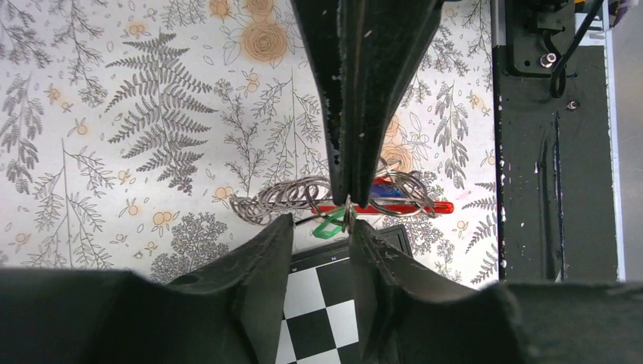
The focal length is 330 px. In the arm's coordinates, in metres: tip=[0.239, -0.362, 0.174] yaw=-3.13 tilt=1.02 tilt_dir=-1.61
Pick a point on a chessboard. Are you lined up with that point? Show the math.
Chessboard: pixel (318, 337)
Where the gripper would land, going straight down: (308, 229)
Error right in the image ~ 0.008 m
Error up in the image ~ -0.093 m
Image right, in the arm's axes = (cos(yaw), sin(yaw)) = (cos(-3.13), sin(-3.13)) = (-1.000, -0.012)
Image up, in the arm's axes = (-sin(yaw), cos(yaw)) = (0.012, -1.000)
Move = error right * image right + error up * image up = 0.008 * (-1.000, -0.012) + (-0.093) * (0.012, -1.000) = (-0.009, 0.093) m
Target = tip + move = (0.239, -0.362) + (-0.009, 0.093) = (0.230, -0.269) m
Distance to move = sqrt((-0.009)**2 + 0.093**2) = 0.093 m
Lined up (within 0.02 m)? 0.093 >= 0.02, so no
